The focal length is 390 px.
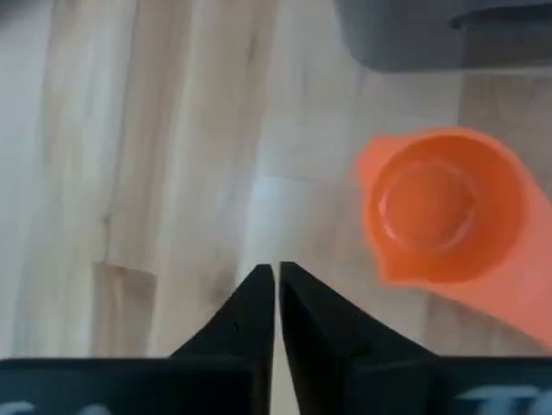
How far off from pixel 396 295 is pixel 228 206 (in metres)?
0.089

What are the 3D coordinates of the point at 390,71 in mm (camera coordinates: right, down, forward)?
(51, -61, 183)

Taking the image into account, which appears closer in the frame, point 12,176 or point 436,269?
point 436,269

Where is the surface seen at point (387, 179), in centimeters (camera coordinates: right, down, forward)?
(4.9, -1.2, 18.2)

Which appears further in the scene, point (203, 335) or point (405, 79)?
point (405, 79)

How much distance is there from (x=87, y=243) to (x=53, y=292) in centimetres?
3.6

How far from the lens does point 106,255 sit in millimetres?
205

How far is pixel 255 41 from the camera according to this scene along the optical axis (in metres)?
0.193

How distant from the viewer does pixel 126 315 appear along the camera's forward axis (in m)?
0.204

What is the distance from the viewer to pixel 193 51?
0.648 ft

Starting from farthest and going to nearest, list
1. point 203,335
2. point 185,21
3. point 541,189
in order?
1. point 185,21
2. point 541,189
3. point 203,335

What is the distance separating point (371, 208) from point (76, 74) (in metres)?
0.173

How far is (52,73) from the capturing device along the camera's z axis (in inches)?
8.29

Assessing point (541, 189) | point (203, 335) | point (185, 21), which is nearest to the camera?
point (203, 335)

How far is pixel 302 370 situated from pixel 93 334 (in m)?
0.169

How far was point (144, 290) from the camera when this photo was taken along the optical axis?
7.95 inches

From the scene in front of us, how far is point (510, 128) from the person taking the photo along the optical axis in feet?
0.575

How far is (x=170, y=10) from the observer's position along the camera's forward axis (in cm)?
19.9

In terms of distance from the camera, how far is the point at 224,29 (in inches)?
7.68

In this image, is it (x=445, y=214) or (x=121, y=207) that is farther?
(x=121, y=207)

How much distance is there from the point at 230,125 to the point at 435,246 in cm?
11.1

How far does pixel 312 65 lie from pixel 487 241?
110mm

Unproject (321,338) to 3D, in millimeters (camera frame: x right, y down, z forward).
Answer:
(8, 22, 68)
